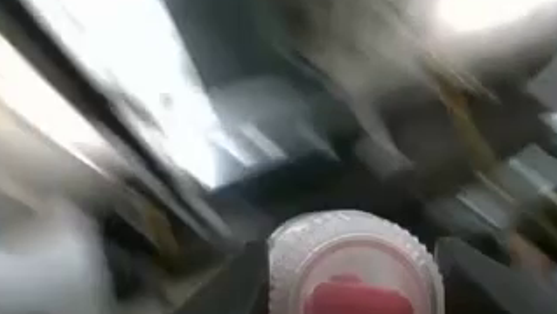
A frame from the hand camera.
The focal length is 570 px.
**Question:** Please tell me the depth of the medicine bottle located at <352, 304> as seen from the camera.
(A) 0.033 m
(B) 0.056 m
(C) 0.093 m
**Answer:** (C)

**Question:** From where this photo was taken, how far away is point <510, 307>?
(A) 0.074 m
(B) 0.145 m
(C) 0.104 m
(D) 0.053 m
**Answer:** (A)

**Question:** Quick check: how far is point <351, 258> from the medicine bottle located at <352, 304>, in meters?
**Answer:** 0.007 m

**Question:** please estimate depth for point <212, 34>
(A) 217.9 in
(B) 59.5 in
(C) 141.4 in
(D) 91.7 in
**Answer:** (D)

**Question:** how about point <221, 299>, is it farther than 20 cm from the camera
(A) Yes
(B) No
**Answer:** (B)

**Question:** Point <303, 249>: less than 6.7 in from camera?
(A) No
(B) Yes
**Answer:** (B)

